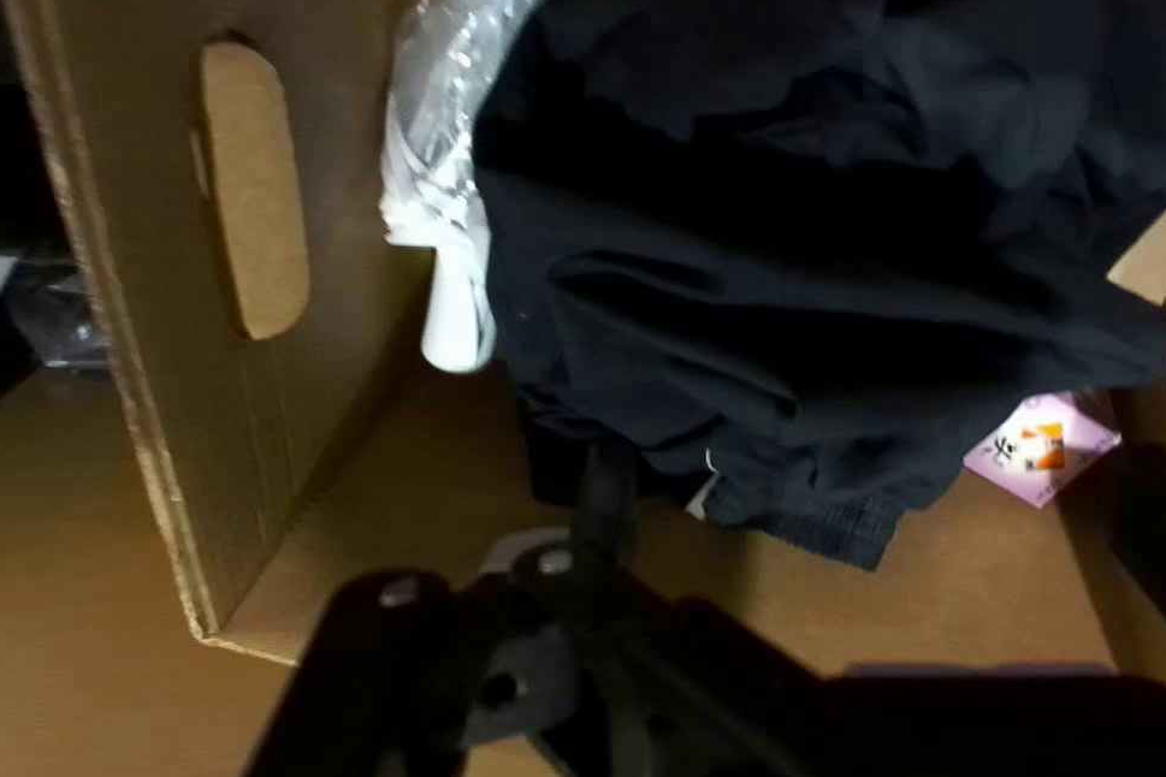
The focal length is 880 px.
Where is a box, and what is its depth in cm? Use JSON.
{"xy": [331, 457], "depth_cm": 39.5}
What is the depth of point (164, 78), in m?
0.252
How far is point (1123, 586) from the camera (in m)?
0.378
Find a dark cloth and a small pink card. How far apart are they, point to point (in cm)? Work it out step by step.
Dark cloth: at (834, 156), depth ≈ 29.9 cm
Small pink card: at (1048, 442), depth ≈ 39.4 cm
Offset across the image ≈ 14.9 cm
Depth offset = 39.4 − 29.9 = 9.5 cm
Total distance = √(offset across the image² + depth offset²) = √(14.9² + 9.5²) = 17.7 cm
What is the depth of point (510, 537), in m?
0.378
